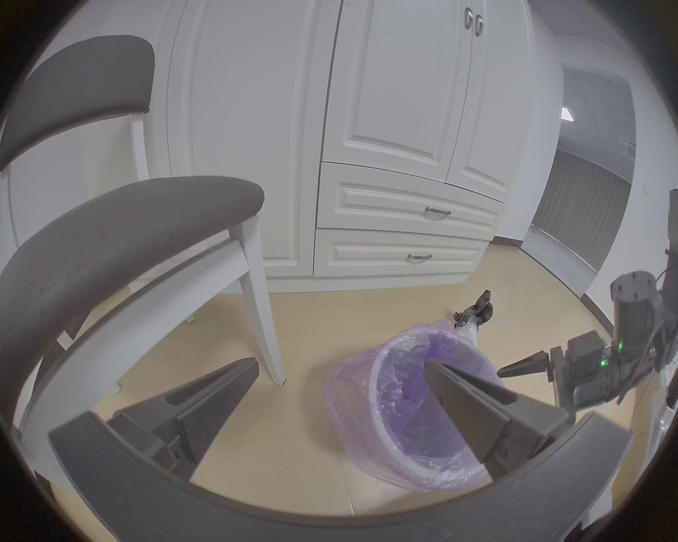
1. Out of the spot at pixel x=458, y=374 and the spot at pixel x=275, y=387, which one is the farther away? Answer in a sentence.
The spot at pixel x=275, y=387 is further away.
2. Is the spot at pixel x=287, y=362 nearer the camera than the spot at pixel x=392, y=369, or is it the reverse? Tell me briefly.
Closer: the spot at pixel x=392, y=369
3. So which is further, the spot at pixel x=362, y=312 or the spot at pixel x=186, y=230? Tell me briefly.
Looks like the spot at pixel x=362, y=312.
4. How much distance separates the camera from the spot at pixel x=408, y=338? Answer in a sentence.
The camera is 270 millimetres from the spot at pixel x=408, y=338.
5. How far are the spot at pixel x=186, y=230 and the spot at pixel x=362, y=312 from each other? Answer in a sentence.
They're about 591 millimetres apart.
